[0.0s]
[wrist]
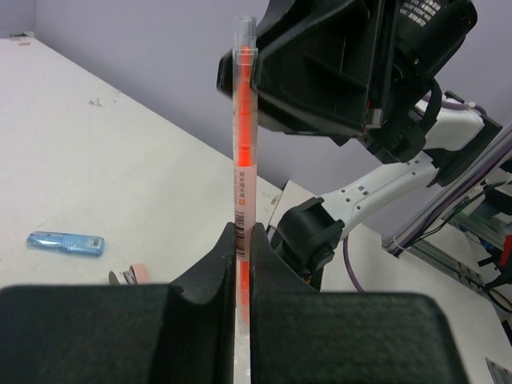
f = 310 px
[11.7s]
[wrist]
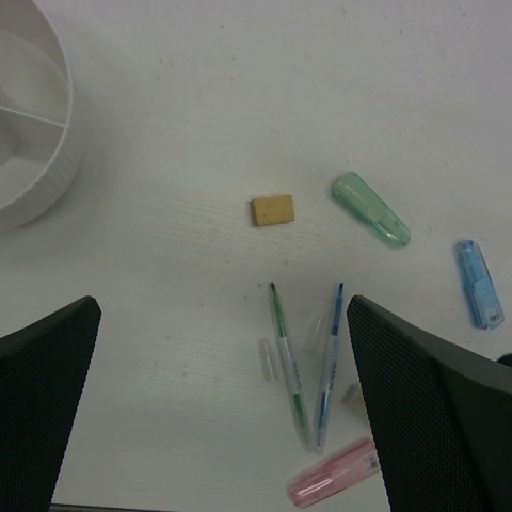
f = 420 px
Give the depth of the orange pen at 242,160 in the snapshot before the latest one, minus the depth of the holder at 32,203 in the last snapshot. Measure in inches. -4.5 inches
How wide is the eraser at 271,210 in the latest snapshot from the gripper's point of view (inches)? 0.9 inches
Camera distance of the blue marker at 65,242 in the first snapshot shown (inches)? 15.4 inches
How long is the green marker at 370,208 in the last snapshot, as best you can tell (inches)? 3.4 inches
